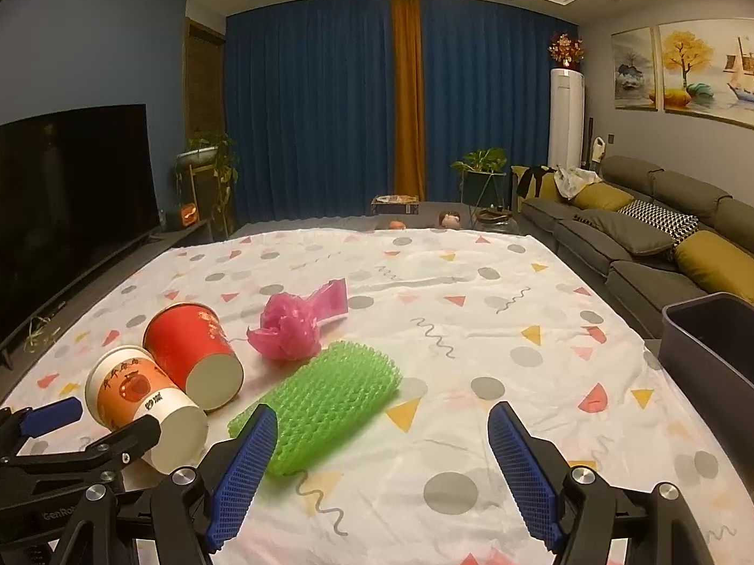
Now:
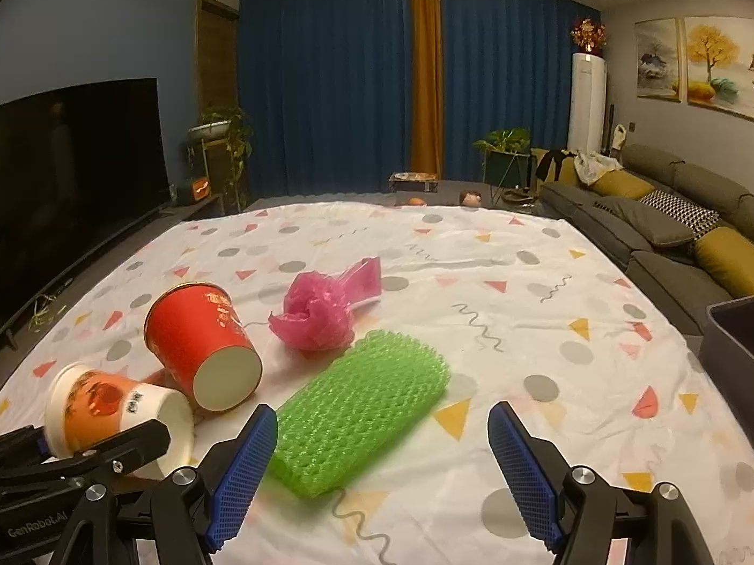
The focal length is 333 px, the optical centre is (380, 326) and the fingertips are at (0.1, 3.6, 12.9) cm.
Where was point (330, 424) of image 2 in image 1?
[292, 415]
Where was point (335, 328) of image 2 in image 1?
[302, 340]
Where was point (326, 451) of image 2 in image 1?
[288, 436]
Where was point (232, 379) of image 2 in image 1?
[219, 384]
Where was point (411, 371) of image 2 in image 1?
[363, 374]
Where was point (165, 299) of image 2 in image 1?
[162, 317]
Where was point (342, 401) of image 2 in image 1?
[303, 398]
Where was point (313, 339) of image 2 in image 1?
[284, 349]
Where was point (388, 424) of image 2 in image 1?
[341, 416]
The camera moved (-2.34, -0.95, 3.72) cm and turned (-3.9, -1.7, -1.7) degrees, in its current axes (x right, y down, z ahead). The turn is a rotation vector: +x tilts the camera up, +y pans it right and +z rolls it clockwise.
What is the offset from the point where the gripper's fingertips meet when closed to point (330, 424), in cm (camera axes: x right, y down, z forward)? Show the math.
Match in image 1: (292, 415)
Lens distortion: small
Without the rotation = (292, 415) rotated by (3.9, 1.7, 1.7) degrees = (302, 388)
Shift in y = 388 − 424 = -36 px
Pixels from centre = 388 − 326 = 62 px
Depth = (focal length × move down − pixels from centre × move ahead) / shift = (333 × (-0.95) − 62 × 3.72) / (-36) = (-316.35 − 230.64) / (-36) = -546.99 / (-36) = 15.2 cm
Right of the camera ≈ -2.4 cm
Down from the camera ≈ 4.6 cm
From the fingertips = (right, down, depth) − fingertips = (-2.4, 4.6, 15.2) − (0.1, 3.6, 12.9) = (-2.5, 1.0, 2.3) cm
Between the fingers? no
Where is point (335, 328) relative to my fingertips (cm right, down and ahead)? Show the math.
Match in image 1: (302, 340)
Lens distortion: small
Without the rotation = (302, 340) rotated by (3.9, 1.7, 1.7) degrees = (312, 315)
Shift in x = 312 − 335 = -23 px
Pixels from centre = 312 − 380 = -68 px
Depth = (focal length × move right − pixels from centre × move ahead) / shift = (333 × (-2.34) − (-68) × 3.72) / (-23) = (-779.22 − (-252.96)) / (-23) = -526.26 / (-23) = 22.9 cm
Right of the camera = (x − centre x) × depth / focal length = (335 − 380) × 22.9 / 333 = -3.1 cm
Down from the camera = (y − centre y) × depth / focal length = (328 − 326) × 22.9 / 333 = 0.1 cm
From the fingertips = (right, down, depth) − fingertips = (-3.1, 0.1, 22.9) − (0.1, 3.6, 12.9) = (-3.2, -3.5, 10.0) cm
Between the fingers? no
